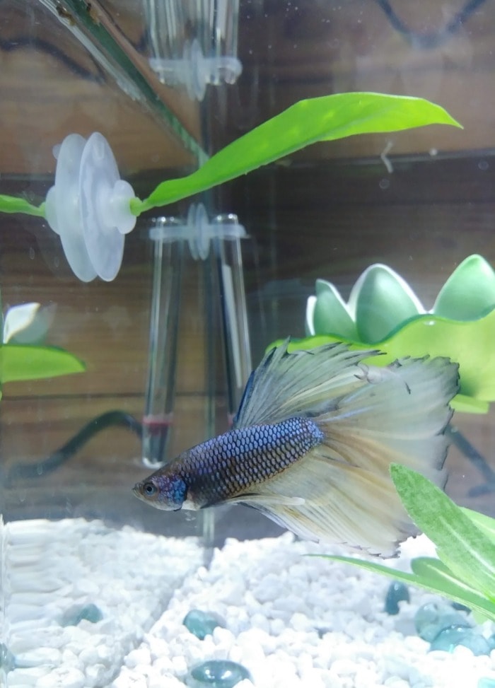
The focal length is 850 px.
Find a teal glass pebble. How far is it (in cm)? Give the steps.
Pixel: (217, 674)
Endpoints: (187, 677), (249, 672)
Span in the image = sqrt((249 - 187)^2 + (677 - 672)^2) = 62 px
True span: about 1.4 cm
Distance = focal length * true span / span in the image = 850 * 1.4 / 62 = 19.2 cm
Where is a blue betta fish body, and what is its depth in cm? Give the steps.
Pixel: (320, 445)
Endpoints: (136, 496), (450, 411)
Span in the image = sqrt((450 - 136)^2 + (496 - 411)^2) = 325 px
True span: about 6.7 cm
Distance = focal length * true span / span in the image = 850 * 6.7 / 325 = 17.5 cm
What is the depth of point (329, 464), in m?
0.17
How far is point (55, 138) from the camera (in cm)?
18.5
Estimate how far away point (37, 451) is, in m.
0.18
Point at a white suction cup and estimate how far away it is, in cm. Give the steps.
Pixel: (90, 207)
Endpoints: (80, 136), (102, 278)
Span in the image = sqrt((102 - 80)^2 + (278 - 136)^2) = 144 px
True span: about 3.2 cm
Distance = focal length * true span / span in the image = 850 * 3.2 / 144 = 18.9 cm
